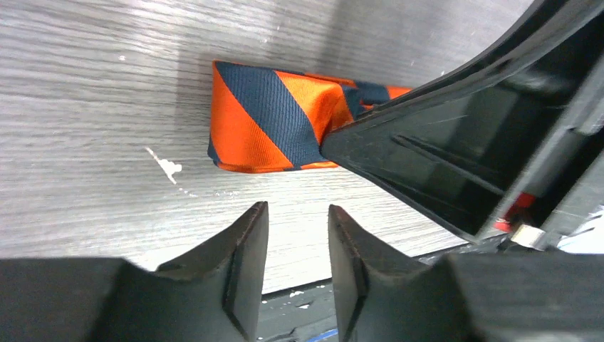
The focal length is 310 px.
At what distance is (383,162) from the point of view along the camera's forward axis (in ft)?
0.471

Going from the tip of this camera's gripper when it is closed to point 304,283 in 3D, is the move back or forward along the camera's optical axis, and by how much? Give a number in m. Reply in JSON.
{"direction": "forward", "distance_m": 0.092}

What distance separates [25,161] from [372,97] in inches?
6.89

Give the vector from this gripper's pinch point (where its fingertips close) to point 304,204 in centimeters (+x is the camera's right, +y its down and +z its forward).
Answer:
(0.4, 0.4, 5.9)

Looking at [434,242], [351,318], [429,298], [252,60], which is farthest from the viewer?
[434,242]

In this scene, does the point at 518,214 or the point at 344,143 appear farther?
the point at 344,143

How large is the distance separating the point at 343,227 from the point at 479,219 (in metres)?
0.060

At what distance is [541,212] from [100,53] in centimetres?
18.4

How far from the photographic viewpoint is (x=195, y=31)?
136 millimetres

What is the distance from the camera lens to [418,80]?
216mm

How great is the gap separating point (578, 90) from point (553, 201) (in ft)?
0.134

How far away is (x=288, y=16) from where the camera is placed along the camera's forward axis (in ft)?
0.503

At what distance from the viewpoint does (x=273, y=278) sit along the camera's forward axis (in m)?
0.222

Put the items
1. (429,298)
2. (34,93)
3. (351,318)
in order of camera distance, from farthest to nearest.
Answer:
1. (34,93)
2. (351,318)
3. (429,298)

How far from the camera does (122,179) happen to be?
145 millimetres

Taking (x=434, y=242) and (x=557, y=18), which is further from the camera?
(x=434, y=242)

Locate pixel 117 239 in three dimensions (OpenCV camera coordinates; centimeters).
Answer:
(-9.3, 3.4, 15.4)

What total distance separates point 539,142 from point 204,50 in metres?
0.139

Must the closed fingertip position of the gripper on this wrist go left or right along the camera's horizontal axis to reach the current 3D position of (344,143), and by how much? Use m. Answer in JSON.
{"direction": "right", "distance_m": 0.023}

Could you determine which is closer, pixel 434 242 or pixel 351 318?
pixel 351 318

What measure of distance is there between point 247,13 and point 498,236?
41.7 centimetres

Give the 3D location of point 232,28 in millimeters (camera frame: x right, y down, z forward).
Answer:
(-32, -67, 143)

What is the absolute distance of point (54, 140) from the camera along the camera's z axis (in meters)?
0.125

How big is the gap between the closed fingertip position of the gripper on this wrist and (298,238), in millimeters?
74

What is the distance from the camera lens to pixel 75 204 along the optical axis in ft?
0.454

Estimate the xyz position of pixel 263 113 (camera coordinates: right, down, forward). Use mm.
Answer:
(-16, -24, 127)

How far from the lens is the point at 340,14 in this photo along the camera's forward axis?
0.167 meters
